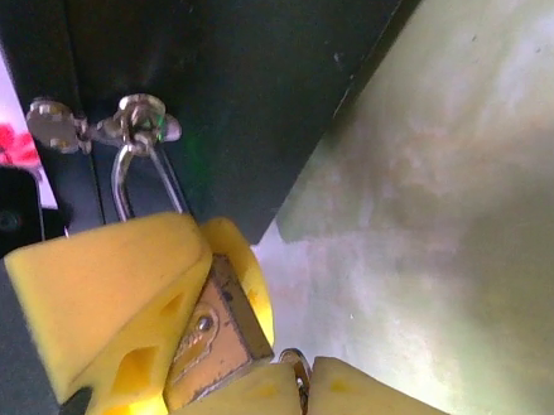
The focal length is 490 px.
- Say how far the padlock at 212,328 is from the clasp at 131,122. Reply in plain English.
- Looks like 0.057 m.
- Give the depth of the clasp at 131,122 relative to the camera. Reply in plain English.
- About 0.125 m.
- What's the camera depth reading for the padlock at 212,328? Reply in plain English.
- Approximately 0.103 m.
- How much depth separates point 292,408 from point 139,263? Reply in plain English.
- Point 139,263 is 0.027 m farther back.
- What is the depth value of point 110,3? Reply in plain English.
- 0.094 m from the camera.
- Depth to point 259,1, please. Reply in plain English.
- I'd estimate 0.101 m.
